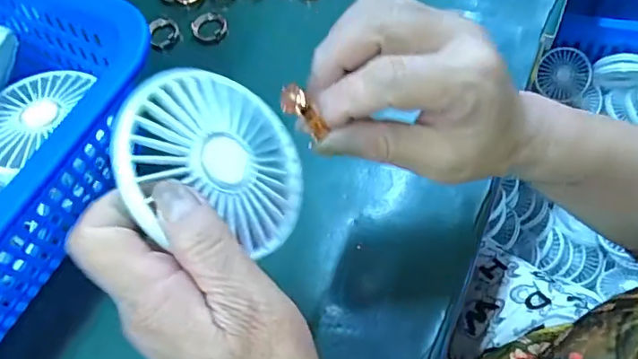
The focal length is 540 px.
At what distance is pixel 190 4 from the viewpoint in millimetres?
453

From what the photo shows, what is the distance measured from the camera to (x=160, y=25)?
440mm

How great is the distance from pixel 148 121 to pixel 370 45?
96 millimetres

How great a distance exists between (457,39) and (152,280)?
0.152 meters

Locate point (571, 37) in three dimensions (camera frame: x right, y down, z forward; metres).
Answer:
(0.397, -0.223, 0.853)

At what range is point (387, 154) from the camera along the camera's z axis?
23.6 cm

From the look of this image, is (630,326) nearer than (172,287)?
No

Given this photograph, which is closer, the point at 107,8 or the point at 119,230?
the point at 119,230

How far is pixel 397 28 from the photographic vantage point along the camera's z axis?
0.725ft

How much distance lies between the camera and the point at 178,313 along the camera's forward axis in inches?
7.41

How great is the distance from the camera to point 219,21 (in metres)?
0.441

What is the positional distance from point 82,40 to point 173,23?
111 millimetres

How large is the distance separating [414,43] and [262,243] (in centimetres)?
10.7

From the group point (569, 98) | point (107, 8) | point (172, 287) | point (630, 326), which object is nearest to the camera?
point (172, 287)

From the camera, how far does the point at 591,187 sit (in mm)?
297

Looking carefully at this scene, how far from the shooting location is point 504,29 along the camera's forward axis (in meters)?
0.417

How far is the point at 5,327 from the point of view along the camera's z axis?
13.11 inches

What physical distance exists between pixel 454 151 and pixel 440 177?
0.015 meters

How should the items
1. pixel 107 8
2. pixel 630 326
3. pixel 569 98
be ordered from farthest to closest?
pixel 569 98
pixel 107 8
pixel 630 326

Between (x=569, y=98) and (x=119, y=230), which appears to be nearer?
(x=119, y=230)

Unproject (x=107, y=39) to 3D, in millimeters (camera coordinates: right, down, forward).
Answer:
(-129, -85, 329)

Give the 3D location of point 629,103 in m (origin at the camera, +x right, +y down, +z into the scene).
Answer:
(0.507, -0.124, 0.886)

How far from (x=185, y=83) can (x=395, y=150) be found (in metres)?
0.096
